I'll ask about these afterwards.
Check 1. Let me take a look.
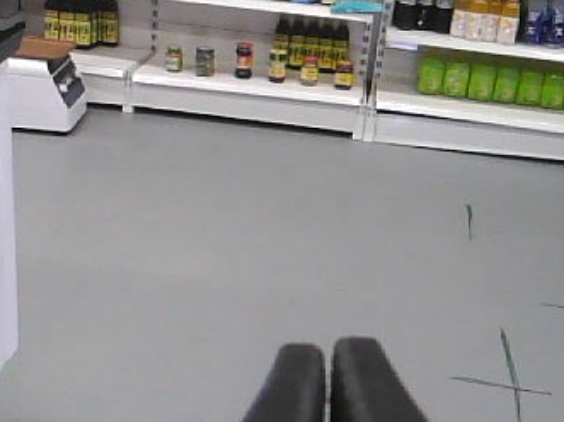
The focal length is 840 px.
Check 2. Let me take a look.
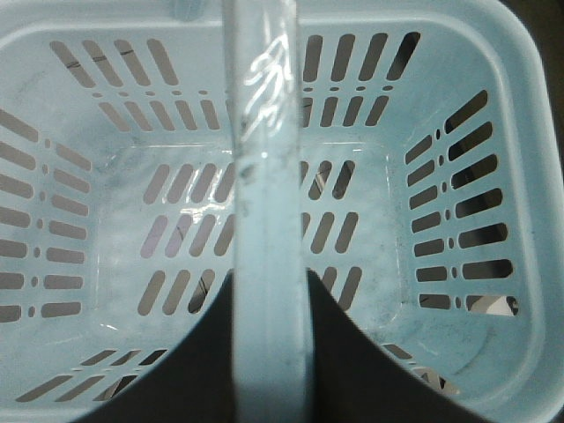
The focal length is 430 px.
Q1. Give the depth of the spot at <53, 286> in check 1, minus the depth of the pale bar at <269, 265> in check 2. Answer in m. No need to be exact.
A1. 2.0 meters

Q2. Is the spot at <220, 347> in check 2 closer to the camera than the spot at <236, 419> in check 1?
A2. yes

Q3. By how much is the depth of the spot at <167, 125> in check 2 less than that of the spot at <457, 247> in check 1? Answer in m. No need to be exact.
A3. 2.2 meters

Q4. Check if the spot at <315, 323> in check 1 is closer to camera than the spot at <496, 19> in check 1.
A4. yes

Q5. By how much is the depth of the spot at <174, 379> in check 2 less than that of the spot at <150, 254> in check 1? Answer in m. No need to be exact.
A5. 2.2 meters

